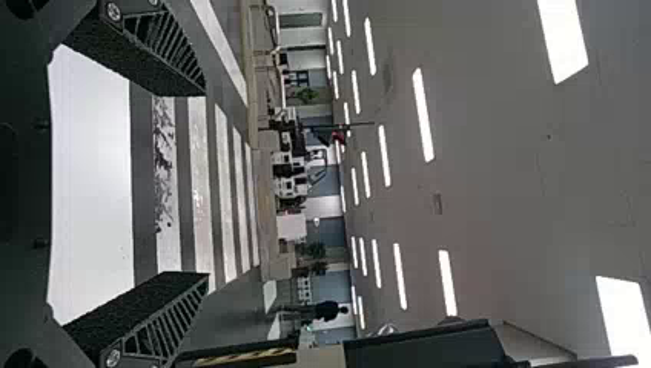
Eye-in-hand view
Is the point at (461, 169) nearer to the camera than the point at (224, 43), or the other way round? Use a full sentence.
For the point at (224, 43) versus the point at (461, 169), closer to the camera is the point at (461, 169).
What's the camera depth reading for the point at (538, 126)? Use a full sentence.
The distance between the lens and the point at (538, 126) is 2.30 m.
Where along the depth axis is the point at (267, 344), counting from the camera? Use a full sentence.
The z-distance from the camera to the point at (267, 344) is 2.51 m.
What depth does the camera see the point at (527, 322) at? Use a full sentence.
The estimated depth of the point at (527, 322) from the camera is 2.63 m.
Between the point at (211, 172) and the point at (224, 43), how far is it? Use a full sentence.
The point at (211, 172) lies at a distance from the point at (224, 43) of about 2.48 m.
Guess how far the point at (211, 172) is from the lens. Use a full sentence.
In this image, the depth of the point at (211, 172) is roughly 3.73 m.
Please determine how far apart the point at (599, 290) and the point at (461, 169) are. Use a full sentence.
The actual distance between the point at (599, 290) and the point at (461, 169) is close to 1.81 m.
